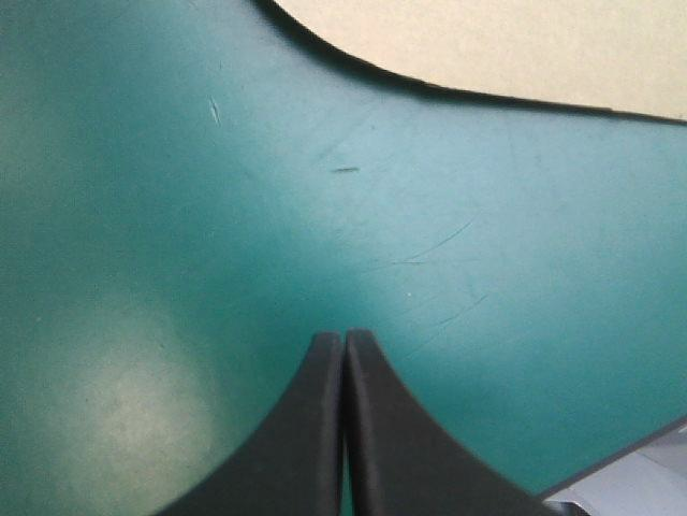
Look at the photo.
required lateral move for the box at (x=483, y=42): right
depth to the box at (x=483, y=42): 192 millimetres
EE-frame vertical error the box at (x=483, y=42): up 68 millimetres
